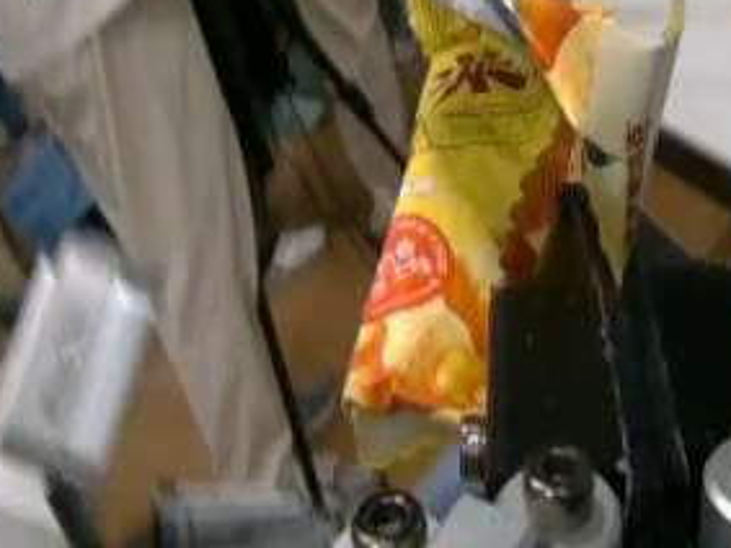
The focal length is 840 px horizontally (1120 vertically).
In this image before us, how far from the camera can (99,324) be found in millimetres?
211

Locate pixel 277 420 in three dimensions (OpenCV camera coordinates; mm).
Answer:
(-139, 183, 1461)

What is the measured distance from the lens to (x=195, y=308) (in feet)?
4.404

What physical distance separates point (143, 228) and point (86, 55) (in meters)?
0.208

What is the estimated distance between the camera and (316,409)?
1.786m

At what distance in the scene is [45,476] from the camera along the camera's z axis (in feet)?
0.693

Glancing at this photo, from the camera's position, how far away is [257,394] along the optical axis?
1424 millimetres

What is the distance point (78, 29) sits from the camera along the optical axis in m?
1.156

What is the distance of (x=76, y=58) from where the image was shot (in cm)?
117.8

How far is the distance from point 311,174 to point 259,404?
1089 millimetres

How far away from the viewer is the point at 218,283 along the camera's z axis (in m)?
1.343

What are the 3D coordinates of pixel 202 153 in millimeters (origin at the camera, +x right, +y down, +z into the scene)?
(-231, -134, 1283)
